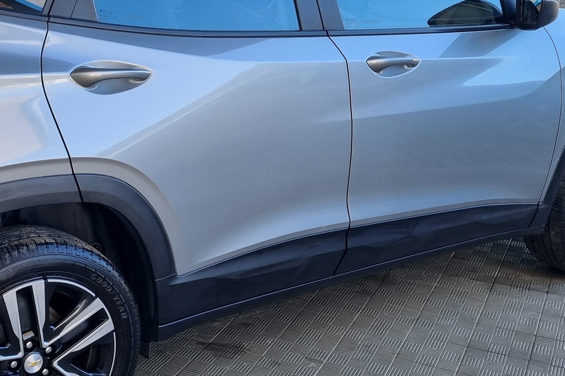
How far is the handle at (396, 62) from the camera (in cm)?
281.3
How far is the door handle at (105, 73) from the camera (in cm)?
227.1
